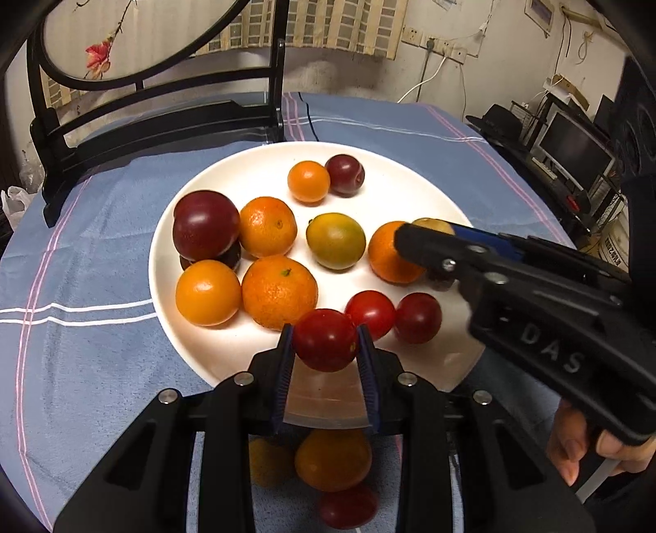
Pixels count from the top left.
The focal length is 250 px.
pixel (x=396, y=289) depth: 18 centimeters
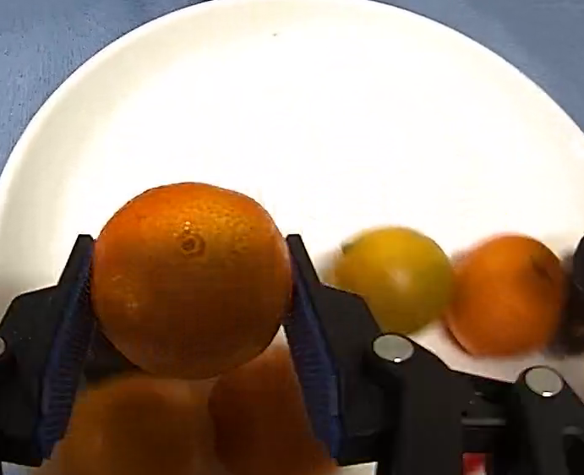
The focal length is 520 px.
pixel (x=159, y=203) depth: 10 centimeters
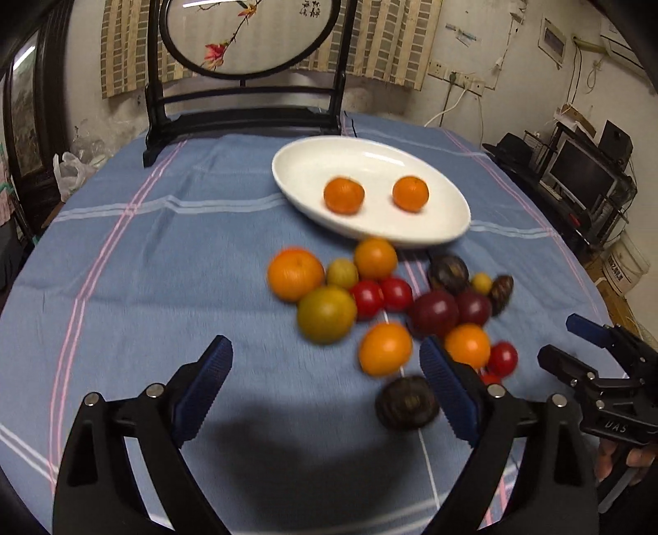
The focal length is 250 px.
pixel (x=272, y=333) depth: 18 centimeters
